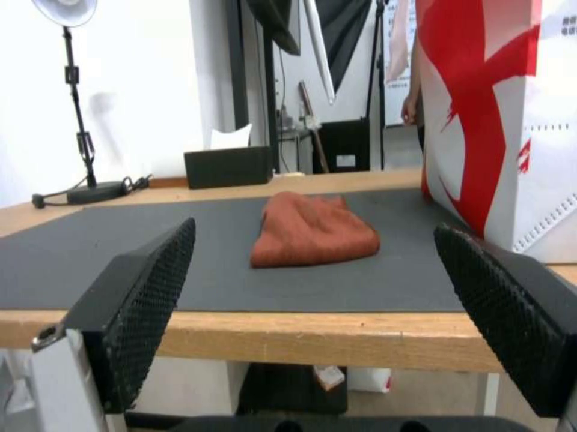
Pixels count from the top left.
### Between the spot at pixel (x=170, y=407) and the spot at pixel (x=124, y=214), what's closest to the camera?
spot at pixel (x=124, y=214)

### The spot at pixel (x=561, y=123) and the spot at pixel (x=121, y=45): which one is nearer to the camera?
spot at pixel (x=561, y=123)

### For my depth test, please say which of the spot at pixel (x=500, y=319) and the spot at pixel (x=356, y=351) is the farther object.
spot at pixel (x=356, y=351)

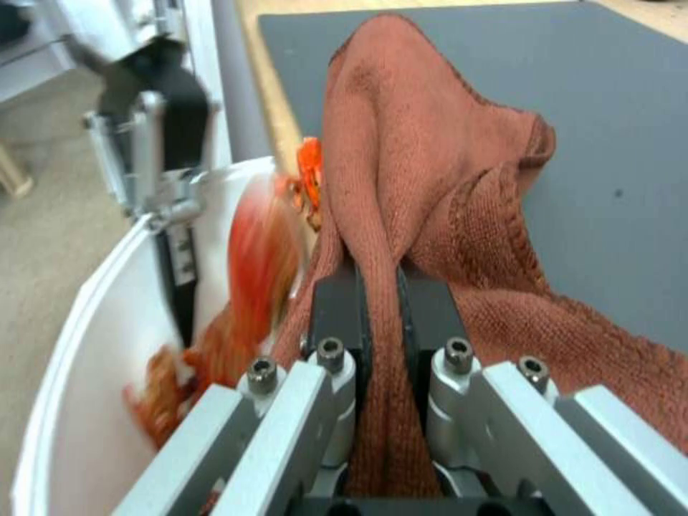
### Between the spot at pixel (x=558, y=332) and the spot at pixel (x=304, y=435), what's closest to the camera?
spot at pixel (x=304, y=435)

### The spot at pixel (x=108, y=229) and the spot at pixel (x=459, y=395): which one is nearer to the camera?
spot at pixel (x=459, y=395)

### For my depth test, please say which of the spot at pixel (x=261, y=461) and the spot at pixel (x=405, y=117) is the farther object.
spot at pixel (x=405, y=117)

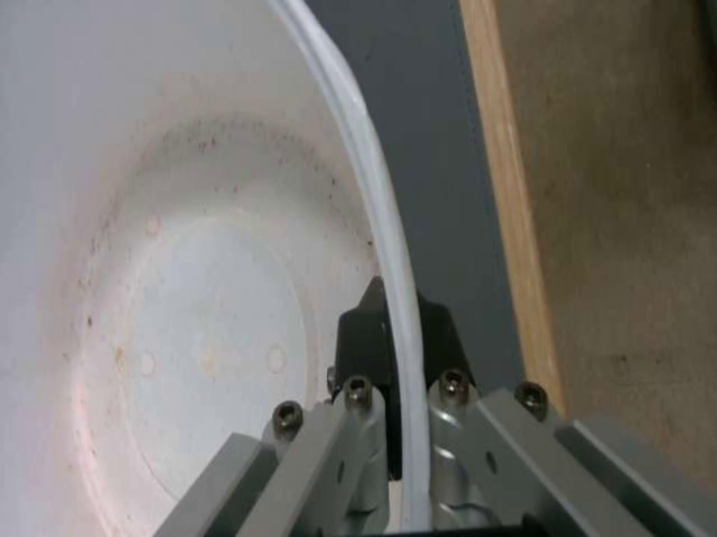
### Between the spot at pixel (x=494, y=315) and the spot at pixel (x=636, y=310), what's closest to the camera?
spot at pixel (x=494, y=315)

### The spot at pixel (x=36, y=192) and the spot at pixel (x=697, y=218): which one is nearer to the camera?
spot at pixel (x=36, y=192)

